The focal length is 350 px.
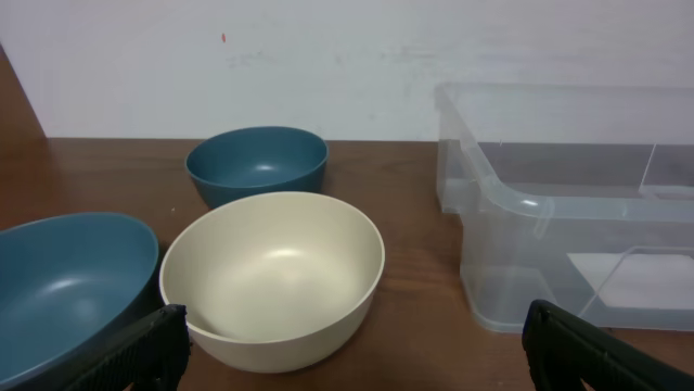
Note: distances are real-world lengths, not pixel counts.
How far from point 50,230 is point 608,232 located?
44.5cm

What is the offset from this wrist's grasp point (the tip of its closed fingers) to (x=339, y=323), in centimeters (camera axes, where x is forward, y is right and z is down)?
(12.3, -0.5, 4.5)

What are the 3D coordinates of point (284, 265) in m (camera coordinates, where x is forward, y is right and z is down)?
(0.332, -0.061, 0.065)

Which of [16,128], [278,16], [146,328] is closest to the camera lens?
[146,328]

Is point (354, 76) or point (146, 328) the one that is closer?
point (146, 328)

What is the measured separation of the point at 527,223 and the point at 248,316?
0.726 feet

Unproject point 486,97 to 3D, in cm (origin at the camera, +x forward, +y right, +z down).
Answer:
(42.5, 16.6, -12.0)

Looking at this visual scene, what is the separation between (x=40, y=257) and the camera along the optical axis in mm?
316

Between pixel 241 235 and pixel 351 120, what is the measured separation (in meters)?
0.32

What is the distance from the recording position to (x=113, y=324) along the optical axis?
224 mm

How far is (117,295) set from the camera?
0.31 meters

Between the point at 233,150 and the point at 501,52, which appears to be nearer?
the point at 233,150

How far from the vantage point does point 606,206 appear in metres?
0.20

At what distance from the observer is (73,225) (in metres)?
0.32

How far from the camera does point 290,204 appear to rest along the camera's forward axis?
0.34 metres

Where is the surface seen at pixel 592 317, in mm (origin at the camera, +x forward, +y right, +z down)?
(267, 186, 93)

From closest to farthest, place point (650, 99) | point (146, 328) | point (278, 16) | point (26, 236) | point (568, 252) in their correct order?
point (146, 328)
point (568, 252)
point (26, 236)
point (650, 99)
point (278, 16)

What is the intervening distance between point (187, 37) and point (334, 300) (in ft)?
1.50

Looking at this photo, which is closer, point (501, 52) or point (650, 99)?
point (650, 99)

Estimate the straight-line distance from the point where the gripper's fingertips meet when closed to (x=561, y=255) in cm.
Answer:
19.2

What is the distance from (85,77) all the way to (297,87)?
13.55 inches

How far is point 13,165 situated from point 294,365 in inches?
23.00

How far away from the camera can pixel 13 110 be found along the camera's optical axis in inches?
22.22

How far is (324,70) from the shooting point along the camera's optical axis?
54.2 centimetres

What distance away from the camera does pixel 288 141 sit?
0.47 m

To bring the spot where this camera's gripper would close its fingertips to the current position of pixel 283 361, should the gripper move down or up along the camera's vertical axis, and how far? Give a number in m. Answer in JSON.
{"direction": "down", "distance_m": 0.069}

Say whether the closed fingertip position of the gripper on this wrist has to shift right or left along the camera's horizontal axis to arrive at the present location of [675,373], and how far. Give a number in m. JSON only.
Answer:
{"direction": "right", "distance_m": 0.055}
